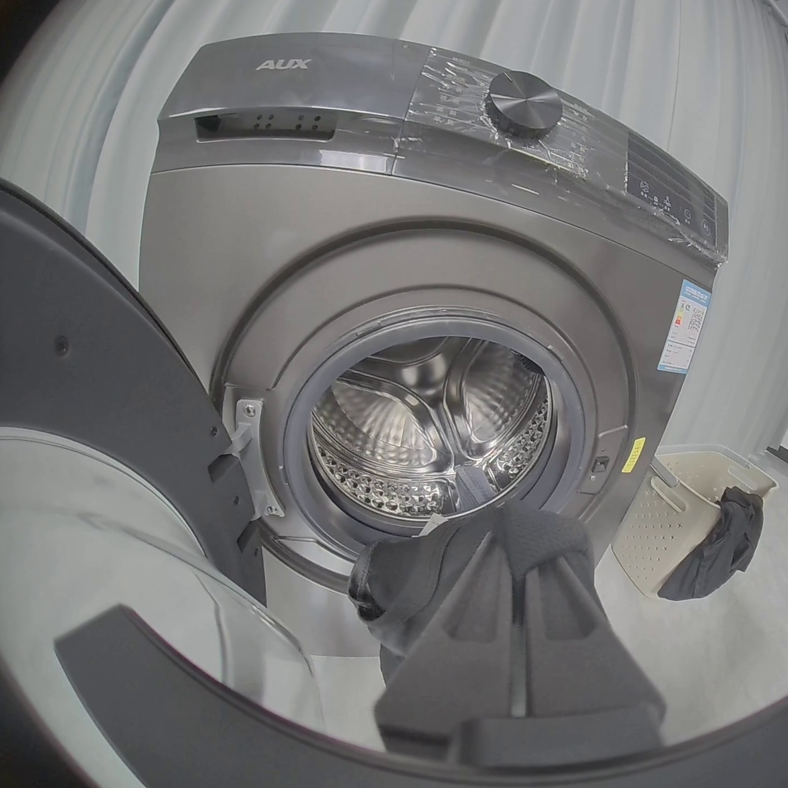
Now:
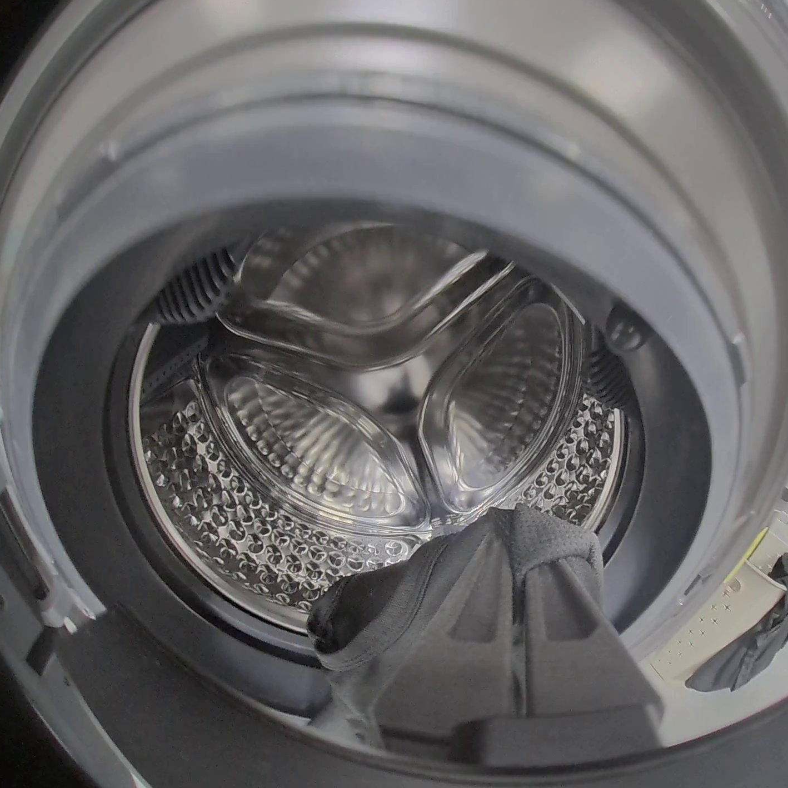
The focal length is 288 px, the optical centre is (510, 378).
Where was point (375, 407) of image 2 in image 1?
[414, 385]
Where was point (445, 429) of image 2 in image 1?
[460, 400]
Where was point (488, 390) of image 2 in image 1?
[486, 372]
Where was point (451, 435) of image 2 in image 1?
[465, 404]
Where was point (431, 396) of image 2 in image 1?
[449, 377]
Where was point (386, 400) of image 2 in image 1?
[420, 379]
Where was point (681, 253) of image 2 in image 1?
[525, 329]
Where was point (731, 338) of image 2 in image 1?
[554, 348]
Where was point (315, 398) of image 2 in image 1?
[375, 387]
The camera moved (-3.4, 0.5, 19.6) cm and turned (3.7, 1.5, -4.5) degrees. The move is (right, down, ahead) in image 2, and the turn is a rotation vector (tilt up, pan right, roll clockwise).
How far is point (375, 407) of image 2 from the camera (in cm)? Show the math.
Same point in image 1: (414, 385)
Lens distortion: too large to triangulate
Estimated depth ≈ 33.7 cm
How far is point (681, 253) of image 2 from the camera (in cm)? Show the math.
Same point in image 1: (525, 329)
Lens distortion: too large to triangulate
Estimated depth ≈ 6.2 cm
